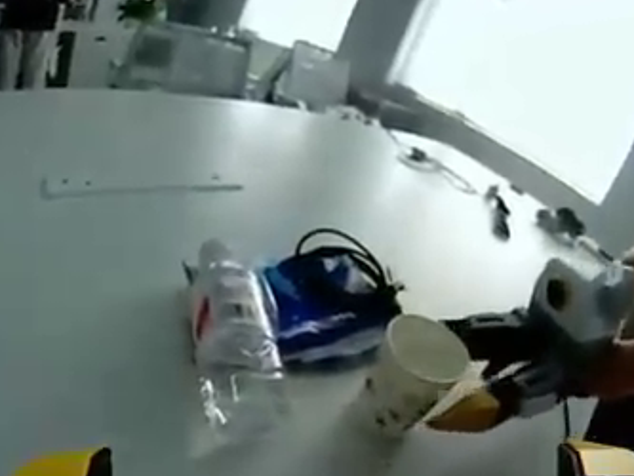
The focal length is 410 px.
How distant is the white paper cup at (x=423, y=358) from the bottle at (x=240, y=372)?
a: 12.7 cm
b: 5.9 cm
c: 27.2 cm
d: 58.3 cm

a

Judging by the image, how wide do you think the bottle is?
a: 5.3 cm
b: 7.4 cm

a

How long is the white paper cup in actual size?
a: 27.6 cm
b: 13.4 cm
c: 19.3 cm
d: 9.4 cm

d

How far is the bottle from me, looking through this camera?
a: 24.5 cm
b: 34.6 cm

a

